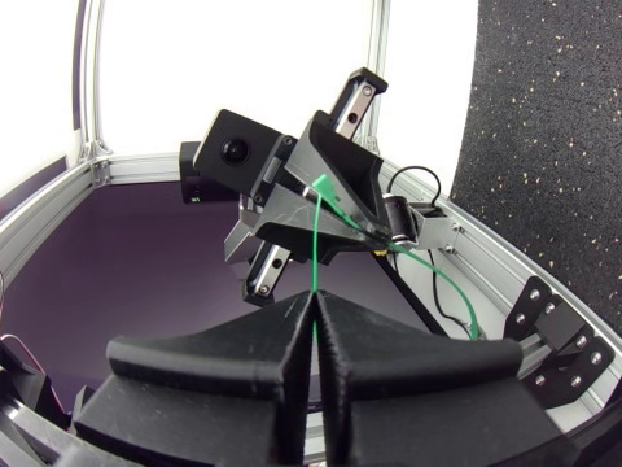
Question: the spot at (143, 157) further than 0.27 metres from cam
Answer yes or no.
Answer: Yes

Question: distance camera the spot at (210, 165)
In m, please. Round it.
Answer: The spot at (210, 165) sits about 0.18 metres away.

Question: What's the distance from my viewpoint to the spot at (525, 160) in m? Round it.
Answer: Depth: 0.31 metres.

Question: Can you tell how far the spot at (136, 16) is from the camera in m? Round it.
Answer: Approximately 0.49 metres.

